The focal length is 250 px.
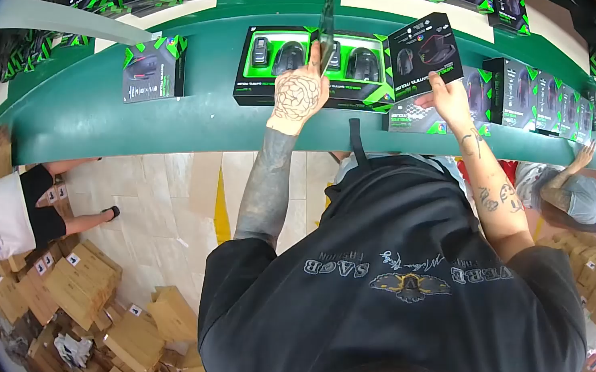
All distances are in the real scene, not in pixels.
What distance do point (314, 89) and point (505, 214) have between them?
37.0cm

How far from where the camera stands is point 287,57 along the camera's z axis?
46.3 centimetres

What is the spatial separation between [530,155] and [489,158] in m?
0.62

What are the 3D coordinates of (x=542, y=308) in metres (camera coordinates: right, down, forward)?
(0.227, 0.123, 0.123)

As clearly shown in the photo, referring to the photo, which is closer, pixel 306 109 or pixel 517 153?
pixel 306 109

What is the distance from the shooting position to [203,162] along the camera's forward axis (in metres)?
1.33

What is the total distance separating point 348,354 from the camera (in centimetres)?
16.5

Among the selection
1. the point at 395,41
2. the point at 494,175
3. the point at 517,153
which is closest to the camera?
the point at 494,175

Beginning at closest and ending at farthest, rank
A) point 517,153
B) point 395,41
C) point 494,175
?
1. point 494,175
2. point 395,41
3. point 517,153

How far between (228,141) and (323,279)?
0.45m

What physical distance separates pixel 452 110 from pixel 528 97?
0.39 metres

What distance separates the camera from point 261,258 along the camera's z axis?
329 millimetres

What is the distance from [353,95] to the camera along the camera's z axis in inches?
17.29

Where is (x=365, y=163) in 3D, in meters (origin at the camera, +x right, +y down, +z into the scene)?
(0.145, -0.048, 0.517)

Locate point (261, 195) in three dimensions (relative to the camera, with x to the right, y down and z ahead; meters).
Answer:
(-0.059, 0.015, 0.397)

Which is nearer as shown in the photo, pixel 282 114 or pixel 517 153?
pixel 282 114

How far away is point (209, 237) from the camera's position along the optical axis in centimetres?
147.7

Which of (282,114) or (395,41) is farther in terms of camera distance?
(395,41)

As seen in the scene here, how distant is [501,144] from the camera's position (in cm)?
56.5

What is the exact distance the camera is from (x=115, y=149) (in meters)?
0.58

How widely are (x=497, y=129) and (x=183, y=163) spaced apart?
58.69 inches

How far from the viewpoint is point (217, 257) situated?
36.8 centimetres

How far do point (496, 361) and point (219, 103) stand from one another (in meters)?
0.67
